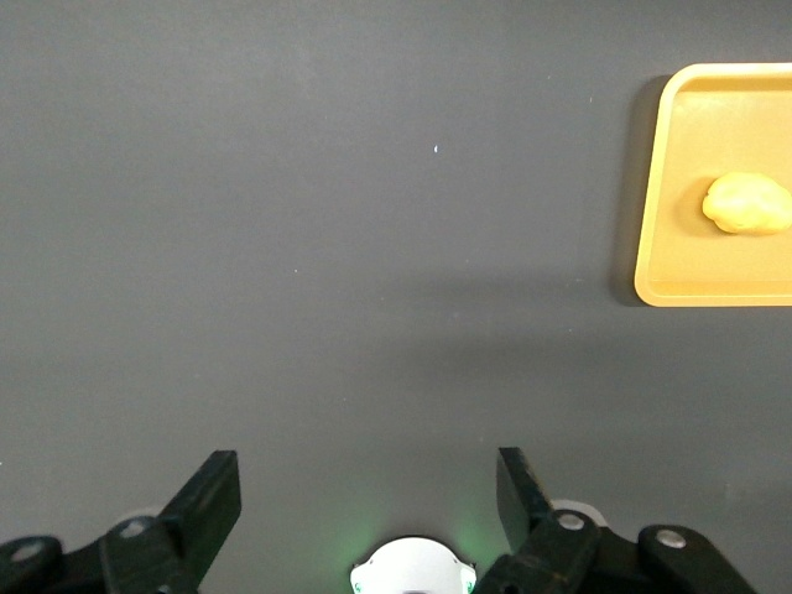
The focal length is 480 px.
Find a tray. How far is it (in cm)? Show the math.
Location: (656, 186)
Edge pixels: (712, 64), (712, 306)
Span in pixels = 306 - 64 = 242 px
Real span ≈ 26.7 cm
Depth = focal length · real span / span in pixels = 480 · 26.7 / 242 = 53.0 cm
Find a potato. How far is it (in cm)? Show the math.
Location: (745, 202)
Edge pixels: (746, 172), (746, 234)
Span in pixels = 234 - 172 = 62 px
Real span ≈ 6.9 cm
Depth = focal length · real span / span in pixels = 480 · 6.9 / 62 = 53.4 cm
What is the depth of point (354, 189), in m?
0.56
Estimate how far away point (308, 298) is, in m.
0.59
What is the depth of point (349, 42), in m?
0.51
